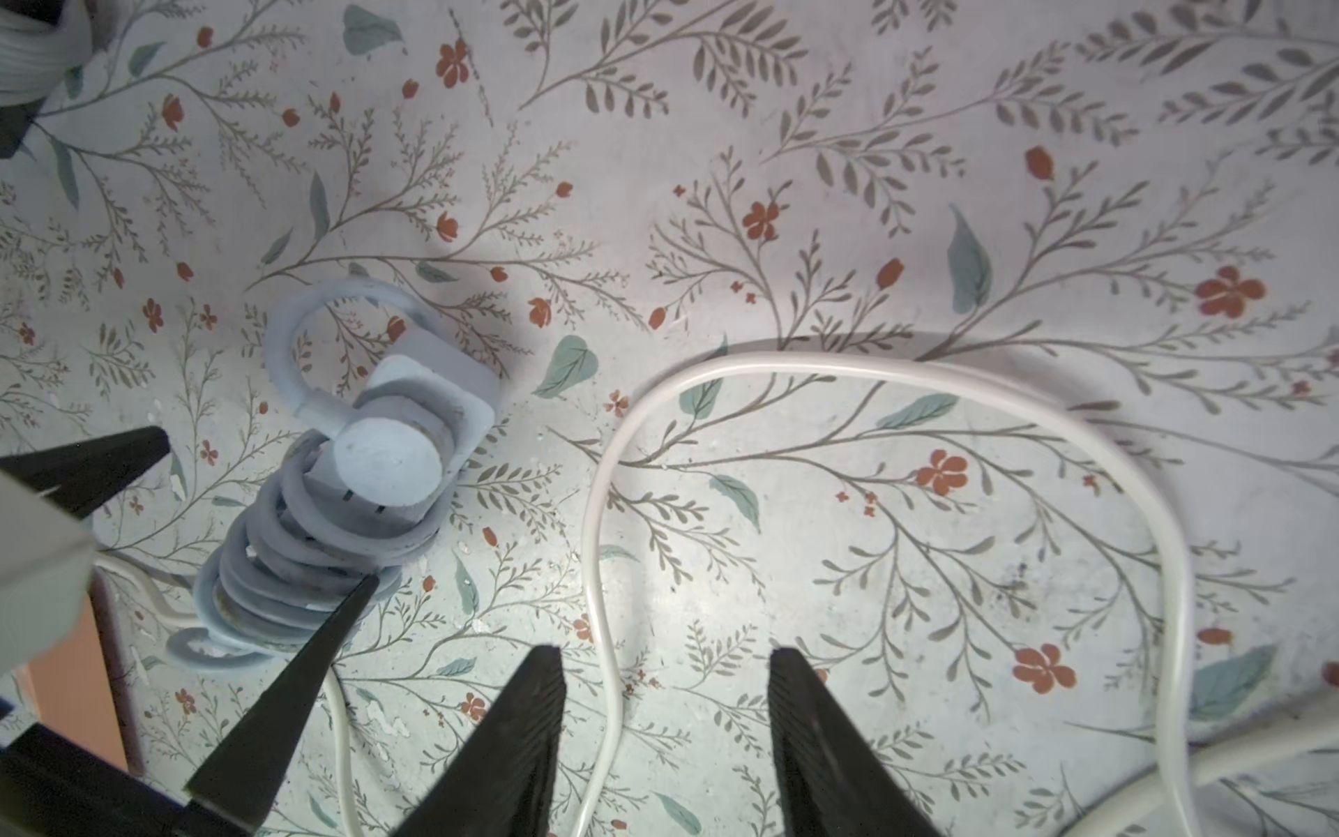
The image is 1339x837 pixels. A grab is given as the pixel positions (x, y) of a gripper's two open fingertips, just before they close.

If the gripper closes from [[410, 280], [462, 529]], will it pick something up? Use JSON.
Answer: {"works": true}

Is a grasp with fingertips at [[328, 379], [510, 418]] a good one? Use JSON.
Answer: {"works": true}

